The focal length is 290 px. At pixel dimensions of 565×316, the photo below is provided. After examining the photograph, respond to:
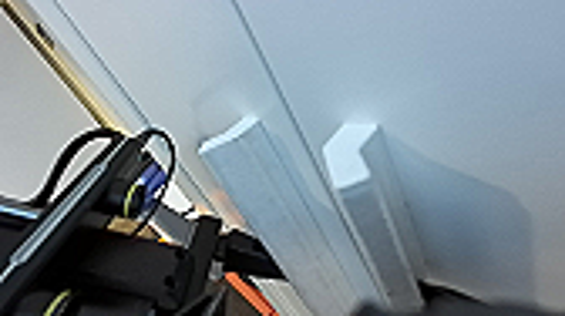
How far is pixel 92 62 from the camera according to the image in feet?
0.998
